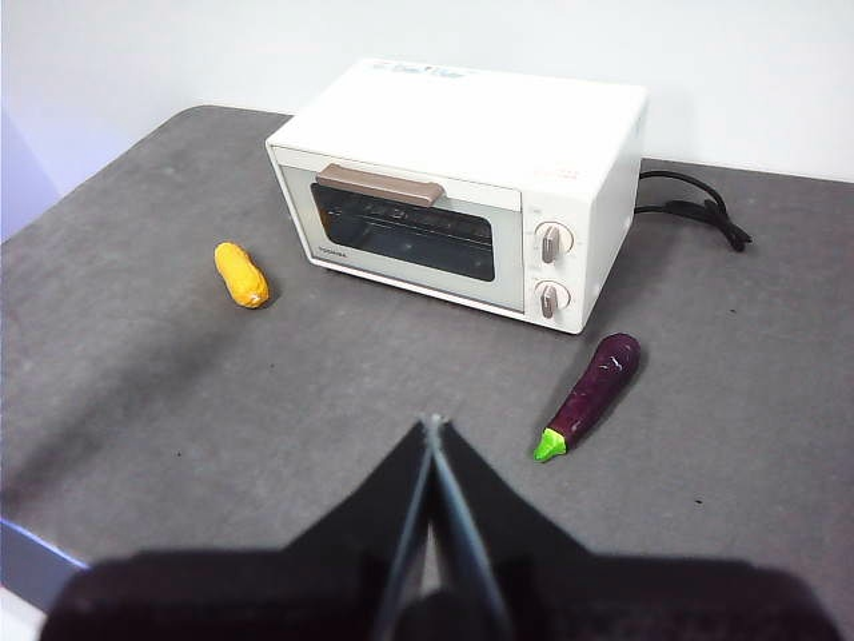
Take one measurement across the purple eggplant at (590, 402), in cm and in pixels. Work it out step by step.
True size ≈ 3.7 cm
Opposite edges: (571, 390), (604, 411)
Apparent size = sqrt((604 - 571)^2 + (411 - 390)^2) = 39 px
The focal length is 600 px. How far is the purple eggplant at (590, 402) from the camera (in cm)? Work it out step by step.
Distance from the camera = focal length * true size / apparent size = 600 * 3.7 / 39 = 56.9 cm
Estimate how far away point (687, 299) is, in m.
0.70
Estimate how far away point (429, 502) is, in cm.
11.4
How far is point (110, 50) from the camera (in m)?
1.15
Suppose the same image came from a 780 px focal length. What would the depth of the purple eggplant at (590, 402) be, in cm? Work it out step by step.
Distance from the camera = focal length * true size / apparent size = 780 * 3.7 / 39 = 74.0 cm
